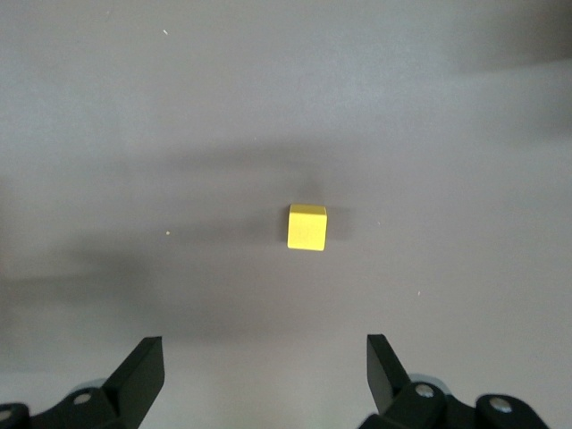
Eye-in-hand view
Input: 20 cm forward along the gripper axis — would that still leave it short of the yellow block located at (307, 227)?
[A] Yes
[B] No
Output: A
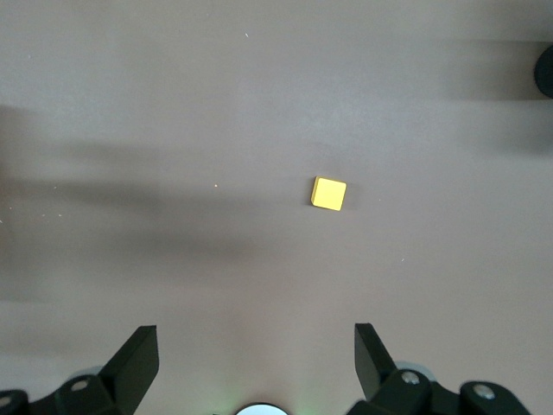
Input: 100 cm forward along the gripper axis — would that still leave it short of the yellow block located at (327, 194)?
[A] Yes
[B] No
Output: B
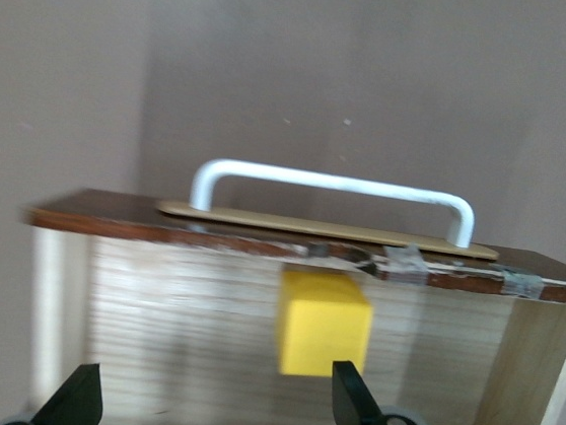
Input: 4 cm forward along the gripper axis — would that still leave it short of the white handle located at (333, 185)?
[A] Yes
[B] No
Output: A
